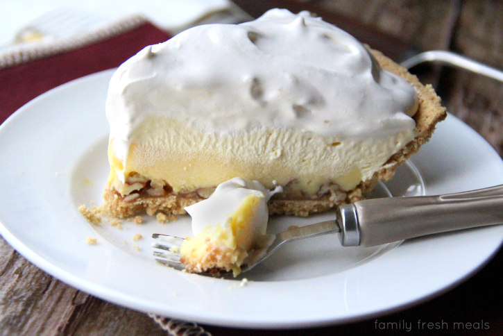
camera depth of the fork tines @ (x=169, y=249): 0.231 m
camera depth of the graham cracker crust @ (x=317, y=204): 0.262 m
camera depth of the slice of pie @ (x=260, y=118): 0.243 m
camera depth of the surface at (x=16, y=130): 0.268 m
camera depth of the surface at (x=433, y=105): 0.255 m
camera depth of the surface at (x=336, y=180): 0.259 m
